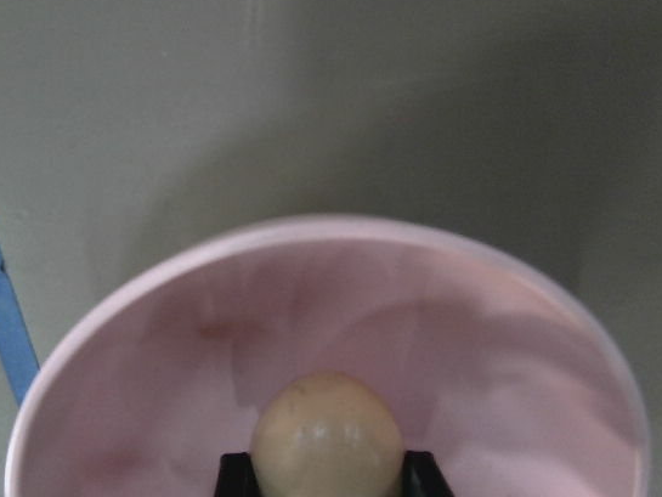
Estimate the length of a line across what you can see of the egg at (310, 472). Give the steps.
True size ≈ 3.8 cm
Edges: (255, 472), (401, 472)
Size in the image = 401 - 255 = 146 px
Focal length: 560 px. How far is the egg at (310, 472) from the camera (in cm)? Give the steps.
Distance from the camera = focal length * true size / size in the image = 560 * 3.8 / 146 = 14.6 cm
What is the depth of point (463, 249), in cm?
10.3
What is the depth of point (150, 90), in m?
0.138
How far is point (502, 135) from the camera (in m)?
0.145
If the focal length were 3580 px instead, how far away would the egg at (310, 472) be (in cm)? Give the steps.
Distance from the camera = focal length * true size / size in the image = 3580 * 3.8 / 146 = 93.2 cm
